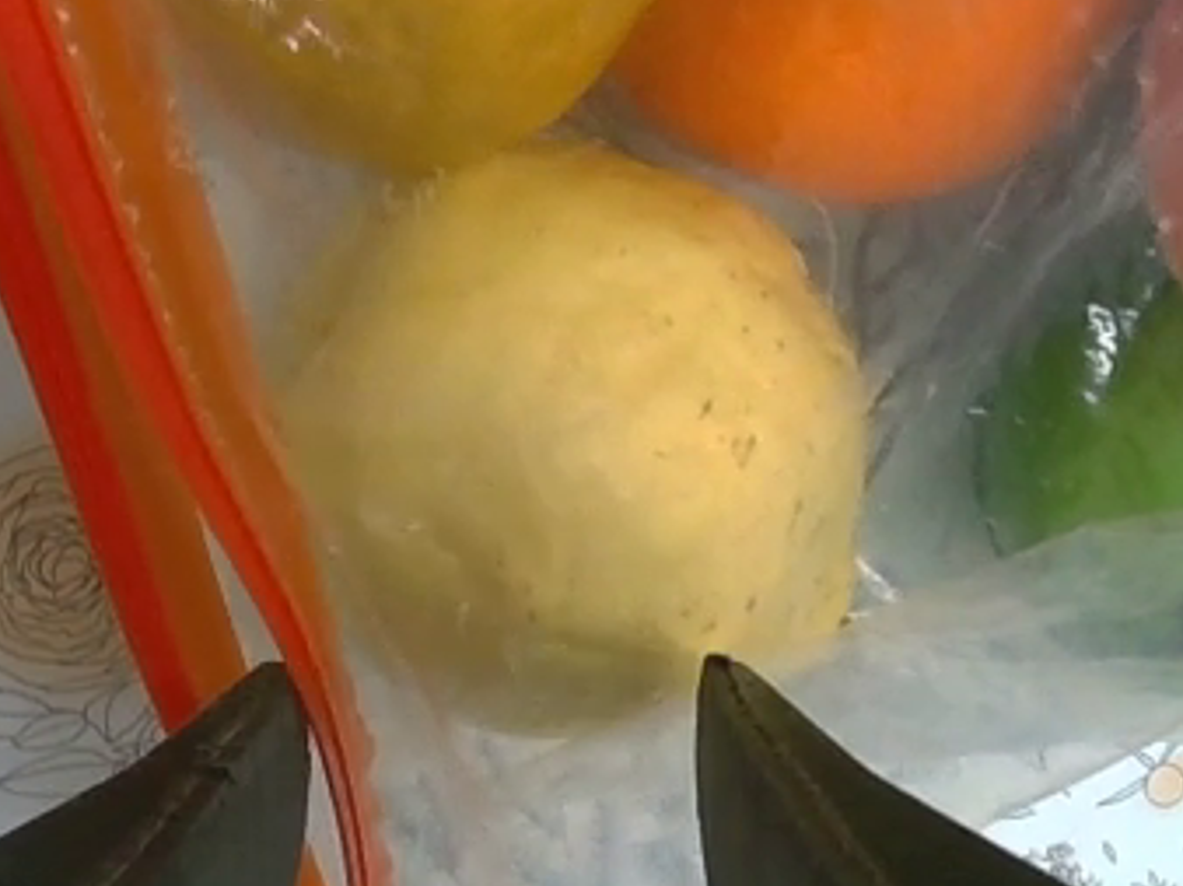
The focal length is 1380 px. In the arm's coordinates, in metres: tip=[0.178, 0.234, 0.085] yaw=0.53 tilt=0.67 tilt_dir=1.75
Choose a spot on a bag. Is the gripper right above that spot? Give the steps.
Bag: pixel (505, 22)
Where the gripper would land: (479, 667)
Offset right in the image: about -0.002 m
Offset up in the image: about 0.068 m
Image right, in the arm's axes = (cos(yaw), sin(yaw)) = (cos(0.53), sin(0.53)) = (0.863, 0.506)
Image up, in the arm's axes = (-sin(yaw), cos(yaw)) = (-0.506, 0.863)
Move = offset right * image right + offset up * image up = -0.002 * (0.863, 0.506) + 0.068 * (-0.506, 0.863) = (-0.036, 0.058) m
Goal = tip + move = (0.178, 0.234) + (-0.036, 0.058) = (0.142, 0.292) m
Distance to move = sqrt((-0.036)^2 + 0.058^2) = 0.068 m
Lined up (within 0.02 m)? 0.068 >= 0.02, so no
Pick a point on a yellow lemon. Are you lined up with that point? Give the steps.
Yellow lemon: pixel (575, 432)
Where the gripper would land: (479, 667)
Offset right in the image: about 0.008 m
Offset up in the image: about 0.029 m
Image right, in the arm's axes = (cos(yaw), sin(yaw)) = (cos(0.53), sin(0.53)) = (0.863, 0.506)
Image up, in the arm's axes = (-sin(yaw), cos(yaw)) = (-0.506, 0.863)
Move = offset right * image right + offset up * image up = 0.008 * (0.863, 0.506) + 0.029 * (-0.506, 0.863) = (-0.008, 0.029) m
Goal = tip + move = (0.178, 0.234) + (-0.008, 0.029) = (0.170, 0.263) m
Distance to move = sqrt((-0.008)^2 + 0.029^2) = 0.030 m
Lined up (within 0.02 m)? 0.030 >= 0.02, so no
